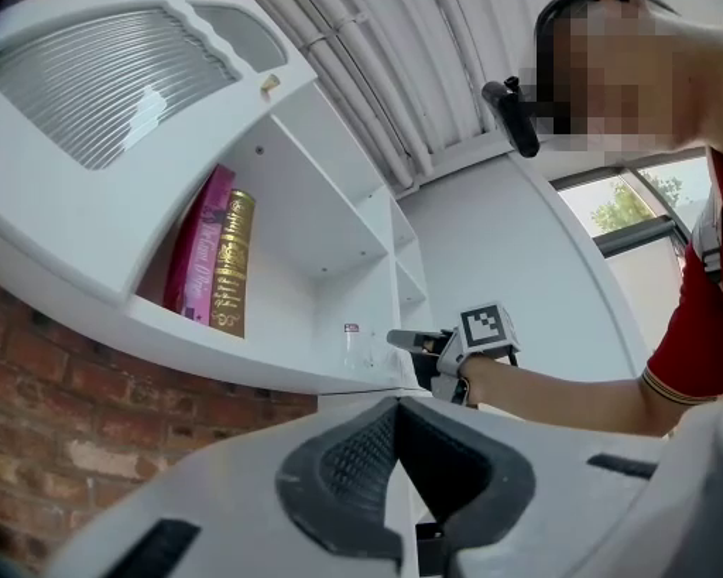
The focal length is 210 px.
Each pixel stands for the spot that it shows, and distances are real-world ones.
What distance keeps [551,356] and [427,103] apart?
1.724m

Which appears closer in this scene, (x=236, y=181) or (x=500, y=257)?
(x=236, y=181)

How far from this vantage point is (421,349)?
0.308 meters

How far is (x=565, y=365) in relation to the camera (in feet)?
1.997

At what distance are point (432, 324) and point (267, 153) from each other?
2.152 feet

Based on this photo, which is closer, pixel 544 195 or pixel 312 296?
pixel 312 296

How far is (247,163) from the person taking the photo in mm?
333

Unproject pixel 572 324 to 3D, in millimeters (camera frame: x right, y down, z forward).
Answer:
(898, 151, 648)

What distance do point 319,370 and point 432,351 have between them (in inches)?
6.67

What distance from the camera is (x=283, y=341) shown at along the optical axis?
48.2cm

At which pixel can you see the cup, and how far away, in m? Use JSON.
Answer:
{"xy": [353, 346], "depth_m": 0.472}

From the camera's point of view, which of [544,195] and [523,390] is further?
[544,195]

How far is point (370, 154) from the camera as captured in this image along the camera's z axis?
3.964 feet

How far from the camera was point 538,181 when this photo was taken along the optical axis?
39.07 inches

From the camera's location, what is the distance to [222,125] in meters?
0.172

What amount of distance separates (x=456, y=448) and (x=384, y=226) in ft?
1.925

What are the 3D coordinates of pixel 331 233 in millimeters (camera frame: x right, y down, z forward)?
(-71, -127, 487)

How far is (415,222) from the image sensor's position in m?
1.442
